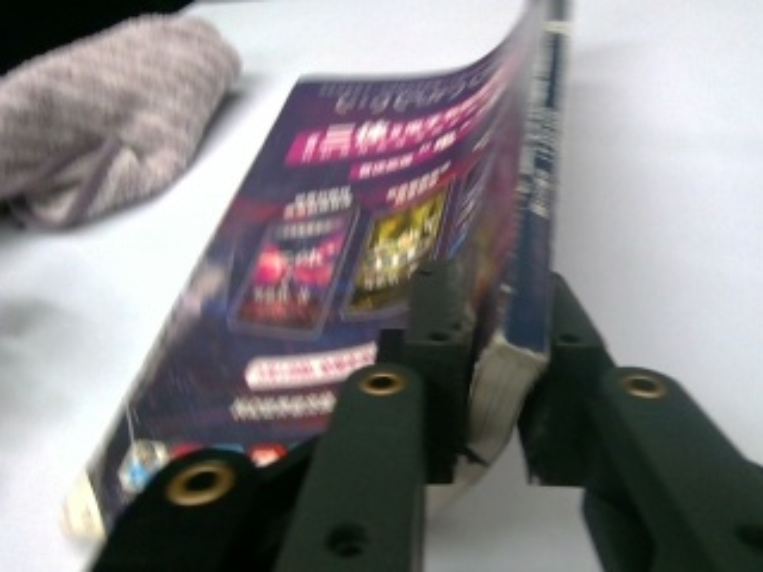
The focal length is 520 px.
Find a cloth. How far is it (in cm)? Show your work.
Position in the image: (67, 141)
Endpoints: (54, 50), (117, 207)
Size in the image = √((117 − 54)² + (207 − 50)²) = 169 px
Physical size ≈ 9.5 cm
Distance from the camera = focal length × physical size ÷ size in the image = 520 × 9.5 ÷ 169 = 29.2 cm
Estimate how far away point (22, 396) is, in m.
0.208
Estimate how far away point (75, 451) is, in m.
0.183
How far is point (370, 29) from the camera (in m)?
0.388
